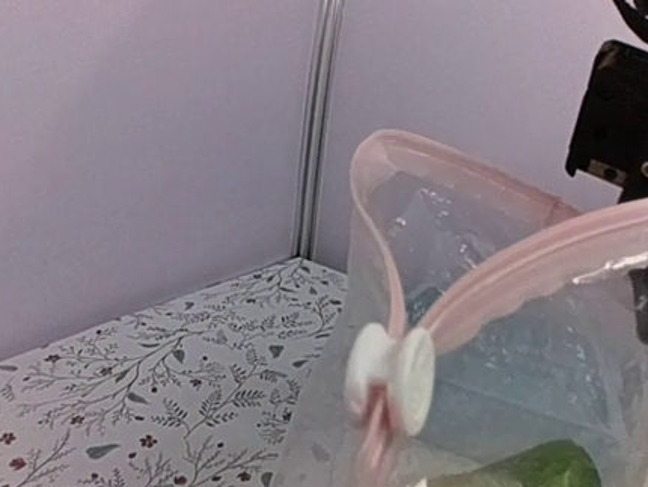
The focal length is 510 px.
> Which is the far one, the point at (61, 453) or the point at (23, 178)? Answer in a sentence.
The point at (23, 178), it's more distant.
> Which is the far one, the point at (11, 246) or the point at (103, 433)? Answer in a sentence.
The point at (11, 246), it's more distant.
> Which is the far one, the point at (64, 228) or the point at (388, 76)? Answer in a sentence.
The point at (388, 76), it's more distant.
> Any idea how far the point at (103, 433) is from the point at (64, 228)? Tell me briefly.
Around 258 mm, point to point.
